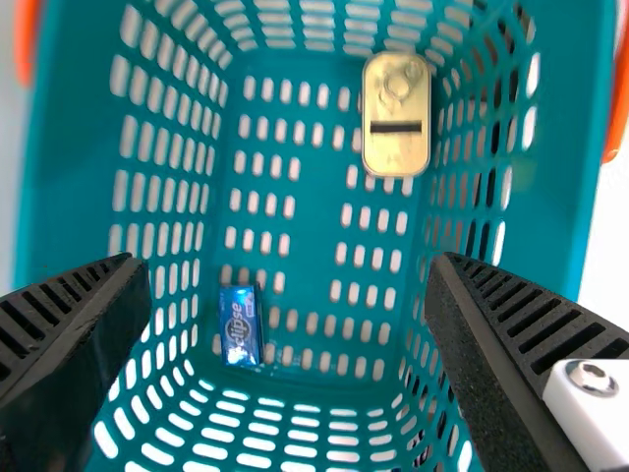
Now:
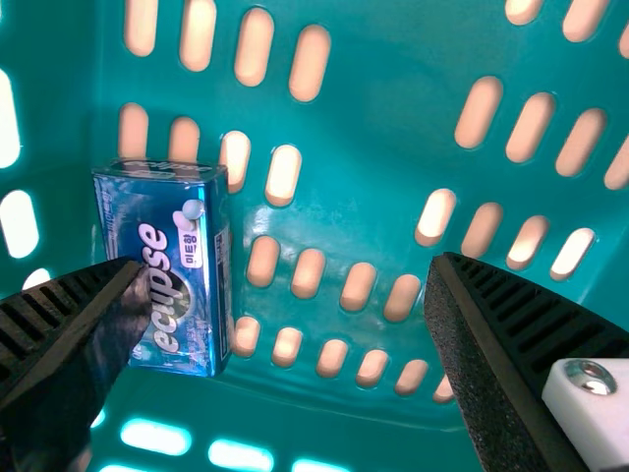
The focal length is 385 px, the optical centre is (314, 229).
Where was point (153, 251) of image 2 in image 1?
[236, 312]
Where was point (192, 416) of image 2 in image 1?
[249, 389]
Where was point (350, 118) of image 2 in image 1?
[299, 260]
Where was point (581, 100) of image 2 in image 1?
[372, 246]
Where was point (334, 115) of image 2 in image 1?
[293, 260]
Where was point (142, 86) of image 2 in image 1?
[230, 258]
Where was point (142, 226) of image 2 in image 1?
[233, 304]
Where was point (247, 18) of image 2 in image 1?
[263, 234]
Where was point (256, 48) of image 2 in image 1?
[266, 243]
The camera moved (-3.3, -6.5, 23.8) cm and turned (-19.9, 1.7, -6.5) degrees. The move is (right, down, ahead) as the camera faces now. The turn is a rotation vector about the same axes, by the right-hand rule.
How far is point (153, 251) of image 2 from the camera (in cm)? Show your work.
In image 1: (236, 312)
Lens distortion: small
Corrected for the turn = (236, 312) rotated by (19.9, -1.7, 6.5) degrees = (223, 167)
Parallax in y = 167 - 251 = -84 px
Pixels from centre = 167 - 229 = -62 px
Depth = (focal length · move down - pixels from centre · move ahead) / parallax = (385 · (-6.5) - (-62) · 23.8) / (-84) = (-2502.5 - (-1475.6)) / (-84) = -1026.9 / (-84) = 12.2 cm
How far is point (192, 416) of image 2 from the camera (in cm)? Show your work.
In image 1: (249, 389)
Lens distortion: small
Corrected for the turn = (249, 389) rotated by (19.9, -1.7, 6.5) degrees = (233, 239)
Parallax in y = 239 - 416 = -177 px
Pixels from centre = 239 - 229 = 10 px
Depth = (focal length · move down - pixels from centre · move ahead) / parallax = (385 · (-6.5) - 10 · 23.8) / (-177) = (-2502.5 - 238) / (-177) = -2740.5 / (-177) = 15.5 cm
